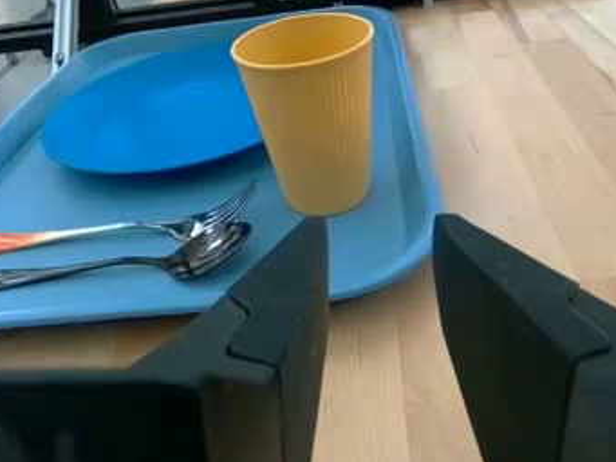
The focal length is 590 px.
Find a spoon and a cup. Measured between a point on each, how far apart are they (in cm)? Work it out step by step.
Spoon: pixel (206, 253), depth ≈ 32.0 cm
Cup: pixel (308, 112), depth ≈ 31.6 cm
Offset in the image plane ≈ 9.5 cm
Depth offset = 32.0 - 31.6 = 0.4 cm
Straight-line distance = √(offset in the image plane² + depth offset²) = √(9.5² + 0.4²) = 9.5 cm
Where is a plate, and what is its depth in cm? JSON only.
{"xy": [163, 120], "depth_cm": 51.3}
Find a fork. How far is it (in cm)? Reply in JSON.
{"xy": [33, 239], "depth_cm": 37.0}
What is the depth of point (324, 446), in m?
0.233
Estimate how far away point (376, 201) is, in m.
0.371
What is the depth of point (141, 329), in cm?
30.1
